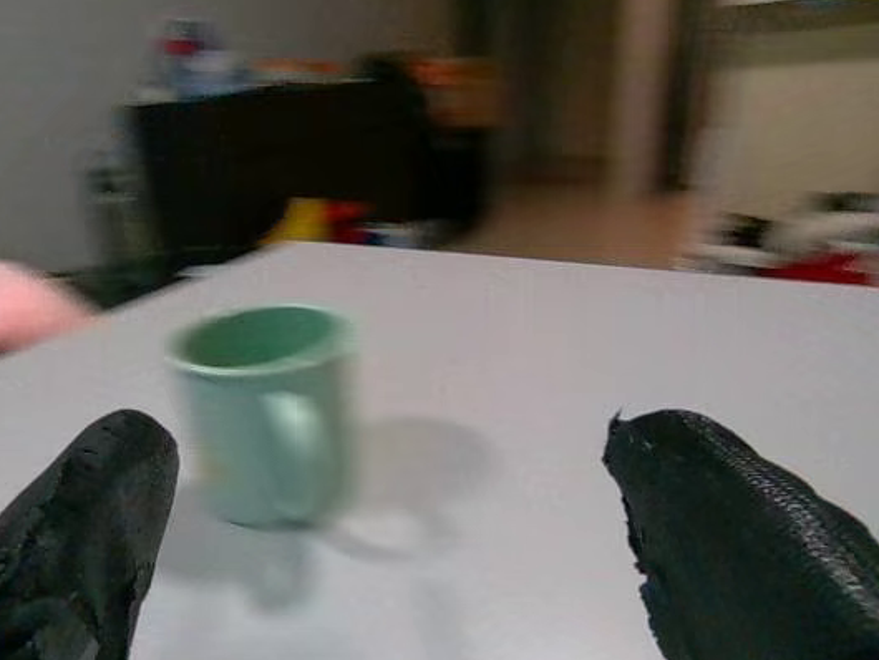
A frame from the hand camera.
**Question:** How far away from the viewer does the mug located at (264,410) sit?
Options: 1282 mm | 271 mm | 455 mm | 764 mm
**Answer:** 271 mm

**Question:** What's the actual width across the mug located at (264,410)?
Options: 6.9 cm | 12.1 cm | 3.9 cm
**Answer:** 6.9 cm

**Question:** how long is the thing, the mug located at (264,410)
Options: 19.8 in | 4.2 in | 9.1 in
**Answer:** 4.2 in

